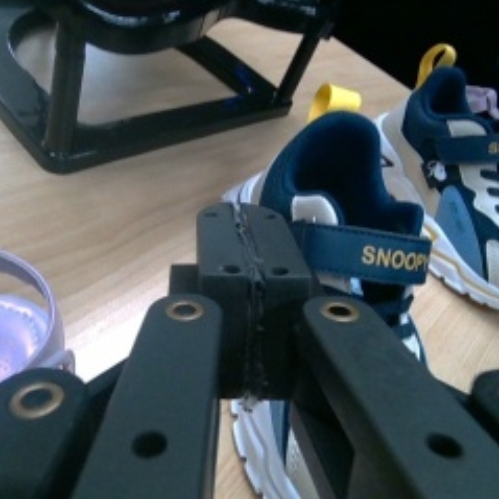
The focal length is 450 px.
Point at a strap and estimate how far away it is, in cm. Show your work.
Location: (355, 253)
Endpoints: (355, 277), (361, 227)
Span in pixels = √((361 − 355)² + (277 − 227)²) = 50 px
Physical span ≈ 2.0 cm
Depth = focal length × physical span / span in pixels = 450 × 2.0 / 50 = 18.0 cm
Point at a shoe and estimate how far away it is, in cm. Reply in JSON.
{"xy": [454, 149], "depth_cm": 33.5}
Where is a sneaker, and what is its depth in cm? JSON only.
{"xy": [341, 155], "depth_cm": 24.5}
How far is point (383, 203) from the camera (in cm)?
24.5
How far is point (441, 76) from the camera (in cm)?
36.8
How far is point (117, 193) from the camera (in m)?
0.297
